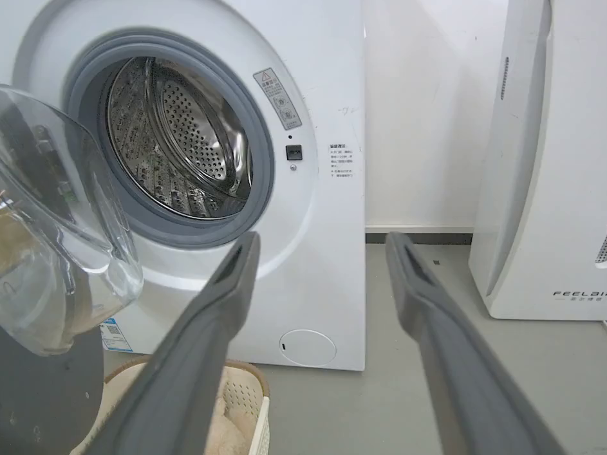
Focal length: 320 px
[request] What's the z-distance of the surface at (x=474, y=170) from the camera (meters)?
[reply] 0.882 meters.
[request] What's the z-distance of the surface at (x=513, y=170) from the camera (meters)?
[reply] 0.586 meters.
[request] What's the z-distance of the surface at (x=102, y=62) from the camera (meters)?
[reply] 0.434 meters.
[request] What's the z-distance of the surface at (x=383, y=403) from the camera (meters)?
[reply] 0.606 meters.
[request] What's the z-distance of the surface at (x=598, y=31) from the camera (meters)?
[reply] 0.407 meters.
